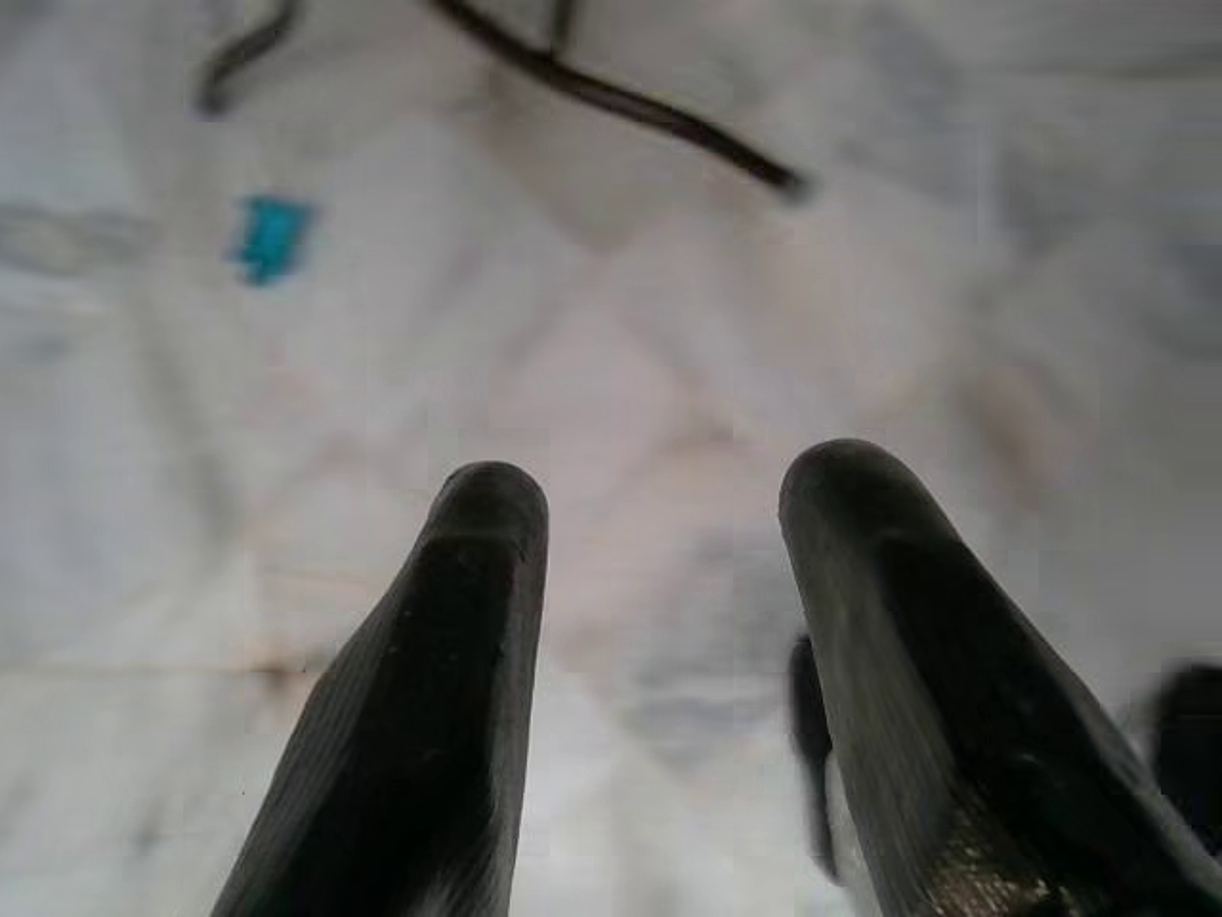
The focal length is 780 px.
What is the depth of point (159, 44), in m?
0.845
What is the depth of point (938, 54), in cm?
80.7
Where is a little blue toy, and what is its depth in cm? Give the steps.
Location: (277, 220)
Endpoints: (265, 285), (281, 197)
Apparent span = √((281 − 265)² + (285 − 197)²) = 89 px
Actual span ≈ 9.2 cm
Distance from the camera = focal length × actual span ÷ apparent span = 780 × 9.2 ÷ 89 = 80.6 cm
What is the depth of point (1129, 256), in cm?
81.6
